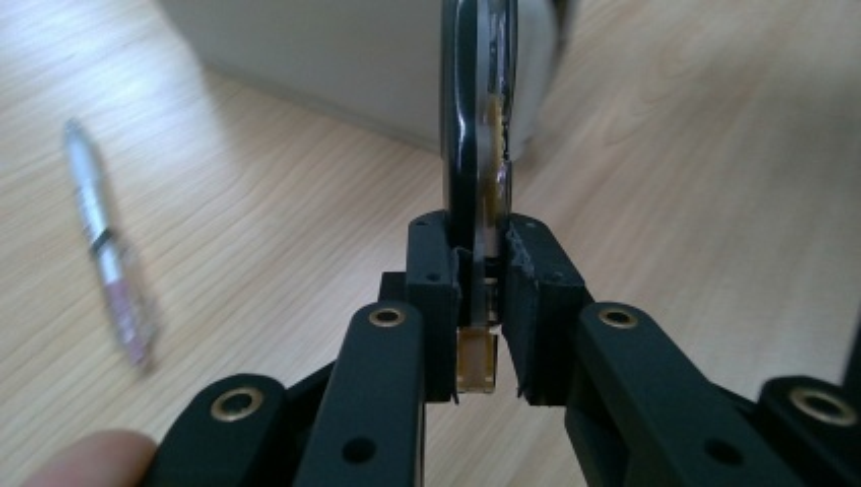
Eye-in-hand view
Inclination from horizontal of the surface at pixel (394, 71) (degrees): 81°
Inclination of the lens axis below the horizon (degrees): 57°
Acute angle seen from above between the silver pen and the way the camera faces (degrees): 35°
